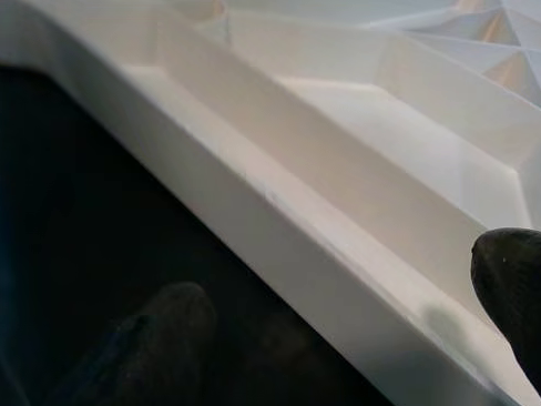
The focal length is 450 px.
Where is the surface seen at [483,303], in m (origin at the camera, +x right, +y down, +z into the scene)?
(0.047, 0.022, 0.094)

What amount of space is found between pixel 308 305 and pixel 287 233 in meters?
0.024

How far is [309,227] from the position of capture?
11.6cm

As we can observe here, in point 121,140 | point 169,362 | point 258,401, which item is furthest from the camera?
point 121,140

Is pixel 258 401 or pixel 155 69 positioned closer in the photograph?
pixel 258 401

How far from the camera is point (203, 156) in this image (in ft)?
0.448

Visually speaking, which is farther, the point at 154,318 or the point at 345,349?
the point at 345,349

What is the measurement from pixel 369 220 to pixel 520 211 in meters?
0.077

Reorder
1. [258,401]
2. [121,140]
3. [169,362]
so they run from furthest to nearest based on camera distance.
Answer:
[121,140] → [258,401] → [169,362]

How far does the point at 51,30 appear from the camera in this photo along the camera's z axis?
7.35 inches

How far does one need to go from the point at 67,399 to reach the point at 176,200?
0.110 metres

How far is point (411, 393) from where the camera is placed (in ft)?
0.370

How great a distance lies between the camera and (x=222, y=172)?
0.433 ft

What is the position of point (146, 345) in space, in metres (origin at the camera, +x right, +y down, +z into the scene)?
(-0.020, 0.023, 0.074)

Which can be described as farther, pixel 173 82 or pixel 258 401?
pixel 173 82

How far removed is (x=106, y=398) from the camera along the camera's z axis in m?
0.065

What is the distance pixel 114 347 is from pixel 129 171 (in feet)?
0.382

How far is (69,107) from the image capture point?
8.00 inches

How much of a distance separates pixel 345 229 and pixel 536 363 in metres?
0.089

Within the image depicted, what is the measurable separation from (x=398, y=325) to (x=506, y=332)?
0.026m

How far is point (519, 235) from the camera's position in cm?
8.9

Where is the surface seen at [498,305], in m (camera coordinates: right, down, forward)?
(0.046, 0.021, 0.087)

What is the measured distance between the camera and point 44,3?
0.183 m
